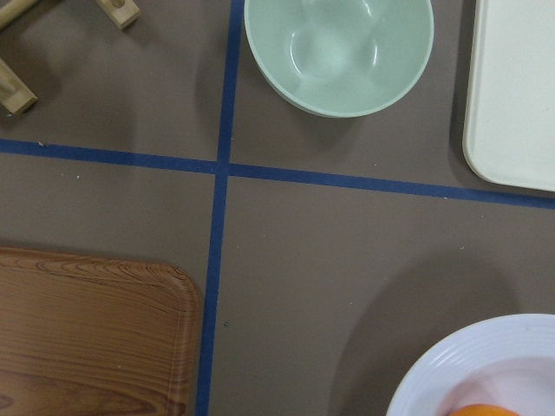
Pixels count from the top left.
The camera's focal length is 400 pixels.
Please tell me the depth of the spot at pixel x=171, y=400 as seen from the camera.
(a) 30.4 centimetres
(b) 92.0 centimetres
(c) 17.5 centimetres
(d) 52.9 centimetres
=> a
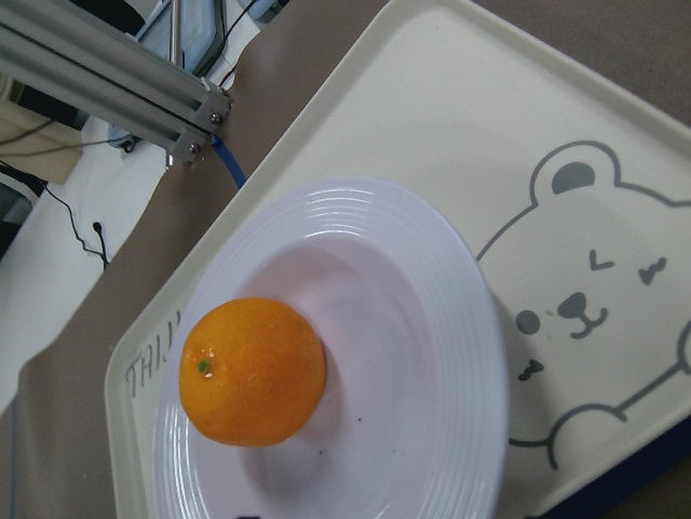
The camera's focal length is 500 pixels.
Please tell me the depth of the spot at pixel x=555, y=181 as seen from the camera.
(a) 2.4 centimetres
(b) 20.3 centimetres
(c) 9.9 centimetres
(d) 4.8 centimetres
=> b
